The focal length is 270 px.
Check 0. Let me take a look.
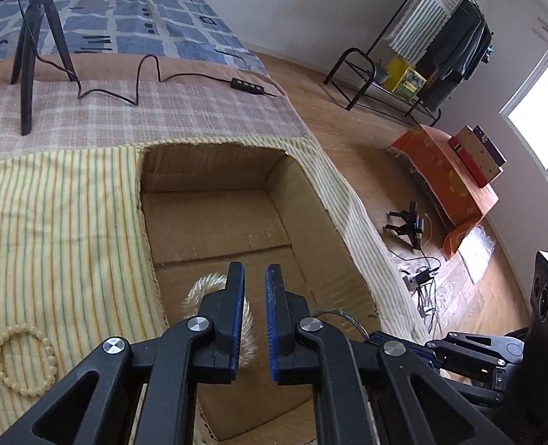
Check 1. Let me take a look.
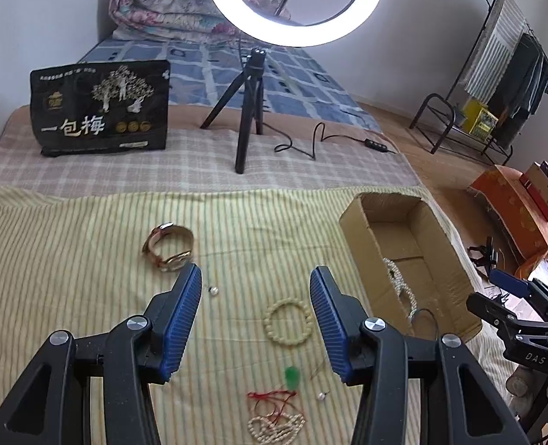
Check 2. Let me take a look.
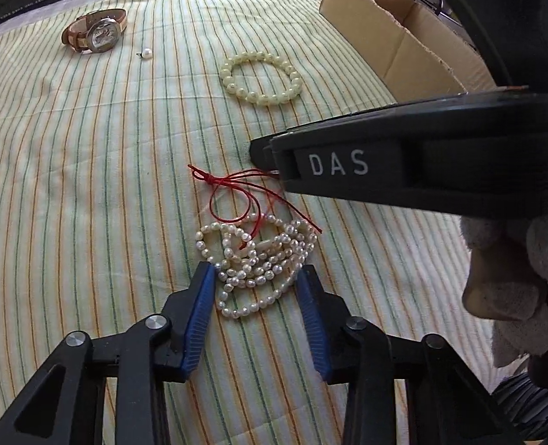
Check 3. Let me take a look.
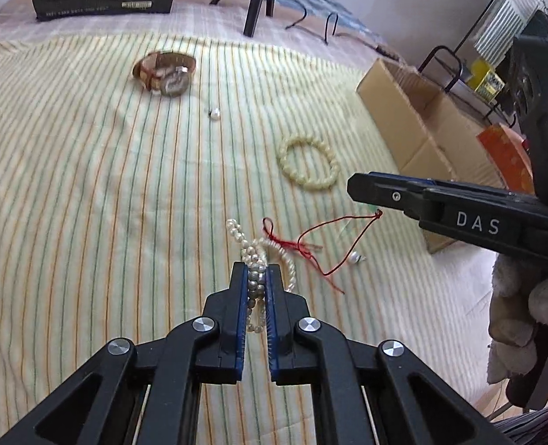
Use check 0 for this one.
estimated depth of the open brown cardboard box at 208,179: 0.278 metres
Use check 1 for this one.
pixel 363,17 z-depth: 0.309 metres
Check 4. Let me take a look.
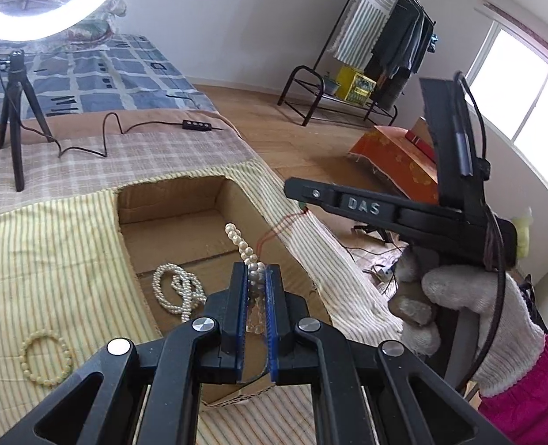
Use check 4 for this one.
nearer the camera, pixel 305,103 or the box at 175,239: the box at 175,239
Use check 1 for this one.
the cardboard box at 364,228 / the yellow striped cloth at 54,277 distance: 0.395 metres
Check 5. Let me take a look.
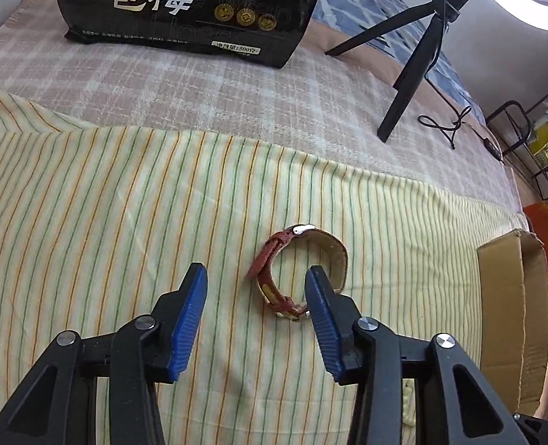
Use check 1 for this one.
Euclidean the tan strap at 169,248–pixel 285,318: 0.162 metres
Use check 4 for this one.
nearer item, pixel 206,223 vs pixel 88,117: pixel 206,223
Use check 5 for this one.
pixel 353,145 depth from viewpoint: 0.238 metres
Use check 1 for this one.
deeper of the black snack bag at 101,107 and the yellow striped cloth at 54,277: the black snack bag
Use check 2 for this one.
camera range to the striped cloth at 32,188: 0.105 metres
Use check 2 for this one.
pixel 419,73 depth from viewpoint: 0.171 metres
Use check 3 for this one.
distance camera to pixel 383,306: 0.197 metres
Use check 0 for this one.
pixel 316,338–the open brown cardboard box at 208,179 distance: 0.233 metres
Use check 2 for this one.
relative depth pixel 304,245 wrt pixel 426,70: -0.029 metres
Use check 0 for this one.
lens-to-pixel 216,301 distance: 0.091 metres
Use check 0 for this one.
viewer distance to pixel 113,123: 0.284 metres
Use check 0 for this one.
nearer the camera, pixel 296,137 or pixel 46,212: pixel 46,212
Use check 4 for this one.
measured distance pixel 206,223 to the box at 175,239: 0.055 metres
